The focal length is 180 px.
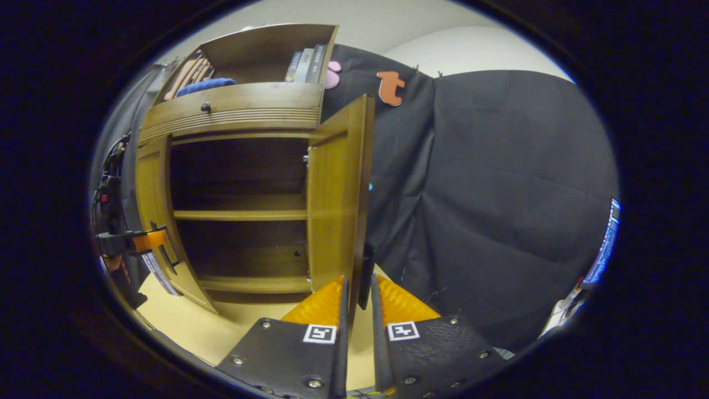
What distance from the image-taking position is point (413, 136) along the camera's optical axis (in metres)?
0.93

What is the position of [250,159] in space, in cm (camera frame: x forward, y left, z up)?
(58.4, 40.1, 19.6)

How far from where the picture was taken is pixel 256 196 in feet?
1.87

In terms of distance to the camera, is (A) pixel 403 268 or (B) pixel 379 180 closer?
(B) pixel 379 180

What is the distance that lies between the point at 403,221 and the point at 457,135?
676 mm

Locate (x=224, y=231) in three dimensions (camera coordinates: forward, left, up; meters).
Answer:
(0.663, 0.608, -0.149)

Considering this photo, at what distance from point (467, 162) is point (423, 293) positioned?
102.5cm

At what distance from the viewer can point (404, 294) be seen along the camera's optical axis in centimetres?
10.4

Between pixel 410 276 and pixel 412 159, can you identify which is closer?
pixel 412 159

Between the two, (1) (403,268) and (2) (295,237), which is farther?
(1) (403,268)

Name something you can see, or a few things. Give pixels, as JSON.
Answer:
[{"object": "blue cloth", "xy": [205, 86]}, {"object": "pale floor", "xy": [183, 327]}]

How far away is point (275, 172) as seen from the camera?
634mm

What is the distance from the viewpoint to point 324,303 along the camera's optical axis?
0.317 feet

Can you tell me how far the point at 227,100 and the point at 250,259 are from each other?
0.65 meters

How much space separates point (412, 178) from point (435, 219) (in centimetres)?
30.4

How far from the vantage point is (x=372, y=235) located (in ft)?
3.43

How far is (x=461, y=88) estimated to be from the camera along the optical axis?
67.0cm

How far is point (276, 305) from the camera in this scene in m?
0.48
